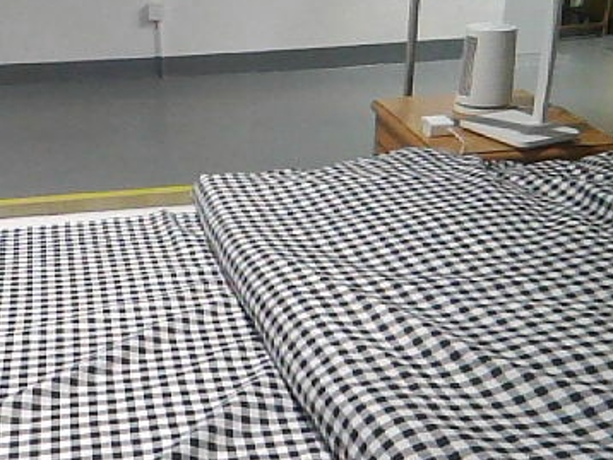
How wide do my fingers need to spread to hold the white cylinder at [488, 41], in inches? 4.3 inches.
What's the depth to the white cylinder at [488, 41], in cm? 191.6 centimeters.
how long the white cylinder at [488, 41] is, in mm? 184 millimeters.
